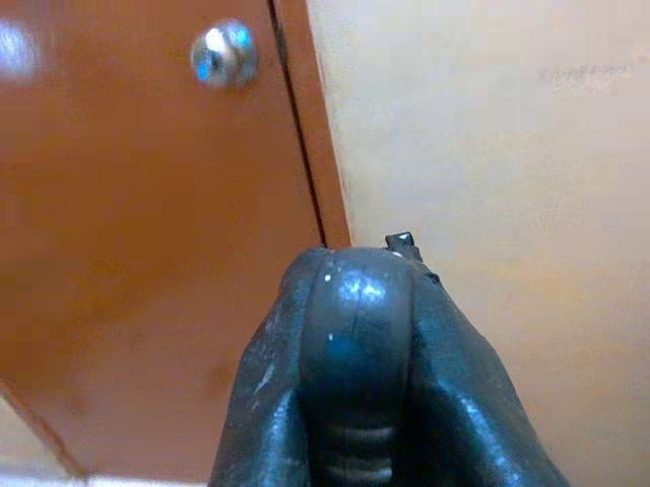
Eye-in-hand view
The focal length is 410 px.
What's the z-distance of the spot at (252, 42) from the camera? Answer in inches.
15.4 inches
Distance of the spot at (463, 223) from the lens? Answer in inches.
17.7 inches
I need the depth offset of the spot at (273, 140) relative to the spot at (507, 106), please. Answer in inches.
2.7 inches
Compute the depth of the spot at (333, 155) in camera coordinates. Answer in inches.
17.1 inches
